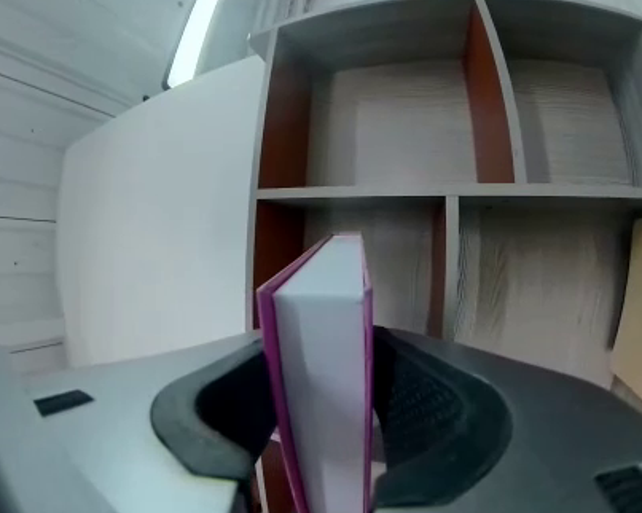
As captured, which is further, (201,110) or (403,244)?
(201,110)

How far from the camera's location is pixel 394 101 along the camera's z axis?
31.7cm

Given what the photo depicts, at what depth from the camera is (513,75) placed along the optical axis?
0.799 ft

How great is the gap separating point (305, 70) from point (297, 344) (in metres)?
0.416

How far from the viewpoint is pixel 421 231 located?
0.327 meters

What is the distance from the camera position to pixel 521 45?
203 mm

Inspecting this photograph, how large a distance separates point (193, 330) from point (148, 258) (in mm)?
228

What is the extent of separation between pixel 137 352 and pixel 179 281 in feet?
1.116

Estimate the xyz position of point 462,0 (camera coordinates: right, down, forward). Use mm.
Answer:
(175, -301, 161)

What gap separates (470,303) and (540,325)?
120 mm

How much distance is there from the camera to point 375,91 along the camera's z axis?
32.6 centimetres

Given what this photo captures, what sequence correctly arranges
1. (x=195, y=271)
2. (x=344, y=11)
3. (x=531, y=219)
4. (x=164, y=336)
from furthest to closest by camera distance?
1. (x=164, y=336)
2. (x=195, y=271)
3. (x=531, y=219)
4. (x=344, y=11)

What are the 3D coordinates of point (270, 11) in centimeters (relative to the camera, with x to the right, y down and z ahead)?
(-74.1, -321.3, 216.8)

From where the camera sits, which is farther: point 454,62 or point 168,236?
point 168,236

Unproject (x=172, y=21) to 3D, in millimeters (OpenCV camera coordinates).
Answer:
(-1292, -1871, 1226)

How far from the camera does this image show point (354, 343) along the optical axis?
0.082 metres

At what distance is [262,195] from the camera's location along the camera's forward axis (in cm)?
26.2

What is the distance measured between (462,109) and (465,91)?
1.28 inches

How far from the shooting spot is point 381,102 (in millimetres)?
325

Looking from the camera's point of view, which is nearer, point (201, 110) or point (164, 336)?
point (201, 110)

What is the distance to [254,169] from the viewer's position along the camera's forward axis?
265 millimetres

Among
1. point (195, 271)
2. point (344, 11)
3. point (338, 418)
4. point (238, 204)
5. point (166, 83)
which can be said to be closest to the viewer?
point (338, 418)

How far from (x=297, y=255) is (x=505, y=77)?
35.4 cm
